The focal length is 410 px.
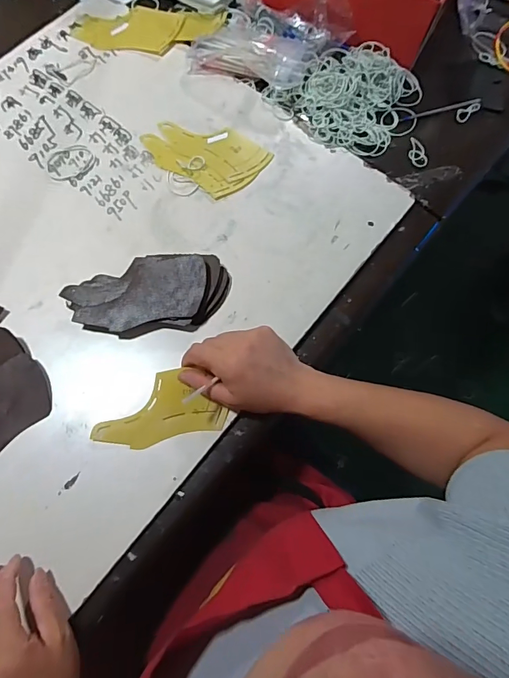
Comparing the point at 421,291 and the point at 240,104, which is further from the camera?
the point at 421,291

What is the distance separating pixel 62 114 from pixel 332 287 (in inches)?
17.05

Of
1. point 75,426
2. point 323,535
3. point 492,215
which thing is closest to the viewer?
point 323,535

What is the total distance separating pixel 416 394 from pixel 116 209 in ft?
1.347

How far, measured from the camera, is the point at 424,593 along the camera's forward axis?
22.7 centimetres

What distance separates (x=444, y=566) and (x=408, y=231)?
0.398m

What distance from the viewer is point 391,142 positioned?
0.557 metres

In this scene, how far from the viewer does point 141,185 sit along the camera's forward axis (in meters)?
0.526

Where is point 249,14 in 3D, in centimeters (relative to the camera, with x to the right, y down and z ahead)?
(-0.8, -48.6, 61.6)

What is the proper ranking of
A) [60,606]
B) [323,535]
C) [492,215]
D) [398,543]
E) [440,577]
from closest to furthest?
1. [440,577]
2. [398,543]
3. [323,535]
4. [60,606]
5. [492,215]

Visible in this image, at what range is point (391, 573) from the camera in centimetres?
24.6

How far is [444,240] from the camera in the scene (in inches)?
57.91

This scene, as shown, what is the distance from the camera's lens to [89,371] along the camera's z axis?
45.2 centimetres

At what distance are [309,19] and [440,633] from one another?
0.735 meters

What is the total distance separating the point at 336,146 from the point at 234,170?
144mm

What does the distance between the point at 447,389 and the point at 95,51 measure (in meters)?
1.269

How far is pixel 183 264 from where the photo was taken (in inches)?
18.30

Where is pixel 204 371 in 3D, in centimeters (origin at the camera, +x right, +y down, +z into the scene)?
(-5.1, 3.3, 42.2)

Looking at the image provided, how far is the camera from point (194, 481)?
1.393 feet

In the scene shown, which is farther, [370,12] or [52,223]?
[370,12]

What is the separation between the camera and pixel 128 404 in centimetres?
44.8

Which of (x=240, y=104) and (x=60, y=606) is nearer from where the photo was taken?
(x=60, y=606)

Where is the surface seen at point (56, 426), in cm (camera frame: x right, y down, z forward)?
(-20.8, 9.1, 43.3)
